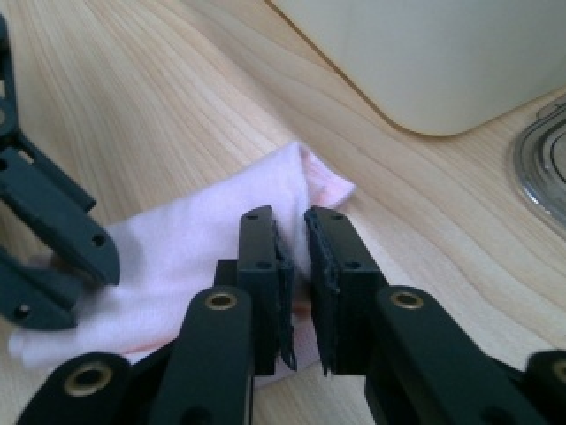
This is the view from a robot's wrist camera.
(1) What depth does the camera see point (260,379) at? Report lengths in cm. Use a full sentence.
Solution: Point (260,379) appears at a camera distance of 10.8 cm.
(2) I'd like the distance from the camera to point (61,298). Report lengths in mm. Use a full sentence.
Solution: Point (61,298) lies at roughly 91 mm from the camera.
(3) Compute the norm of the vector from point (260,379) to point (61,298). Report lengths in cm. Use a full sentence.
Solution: The vector from point (260,379) to point (61,298) has a length of 5.7 cm.
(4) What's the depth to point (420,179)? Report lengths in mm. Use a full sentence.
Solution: The depth of point (420,179) is 154 mm.
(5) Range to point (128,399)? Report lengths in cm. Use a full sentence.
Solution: In camera coordinates, point (128,399) has a depth of 4.9 cm.
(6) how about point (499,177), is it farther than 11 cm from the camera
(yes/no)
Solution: Yes.
